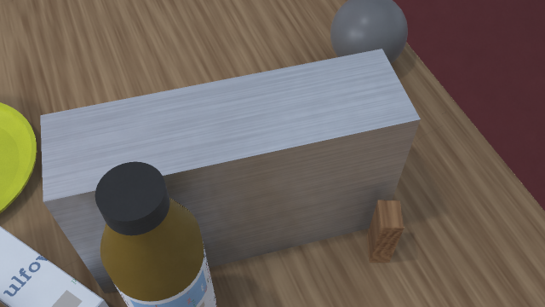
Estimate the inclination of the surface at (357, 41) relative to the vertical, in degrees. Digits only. 26
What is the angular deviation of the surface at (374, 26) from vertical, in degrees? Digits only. 53
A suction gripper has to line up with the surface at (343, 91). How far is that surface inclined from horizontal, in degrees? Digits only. 0
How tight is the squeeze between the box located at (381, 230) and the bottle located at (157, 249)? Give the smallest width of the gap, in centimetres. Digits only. 11
